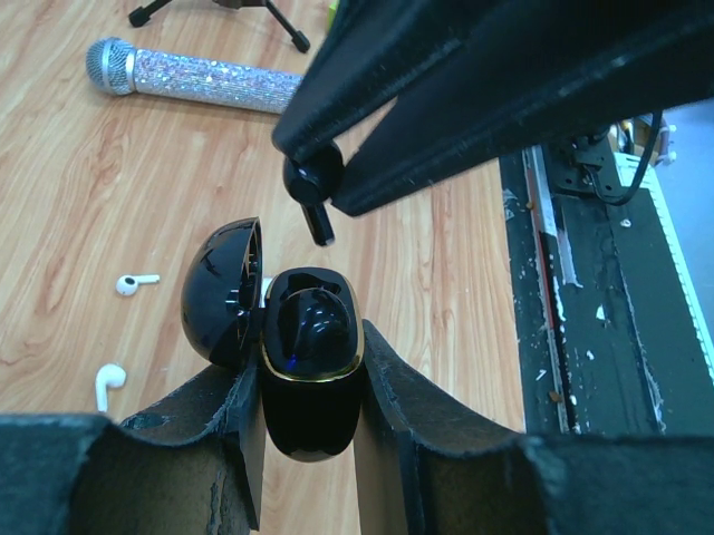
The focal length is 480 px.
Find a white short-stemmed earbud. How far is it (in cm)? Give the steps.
Pixel: (109, 378)
Endpoints: (96, 401), (118, 365)
Apparent size = sqrt((118 - 96)^2 + (401 - 365)^2) = 42 px
True size: about 2.7 cm
Distance = focal length * true size / apparent size = 480 * 2.7 / 42 = 30.9 cm
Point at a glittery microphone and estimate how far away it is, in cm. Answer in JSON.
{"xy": [126, 69], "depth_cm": 44.3}
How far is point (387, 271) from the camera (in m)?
0.402
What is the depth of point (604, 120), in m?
0.085
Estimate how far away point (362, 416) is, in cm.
10.9
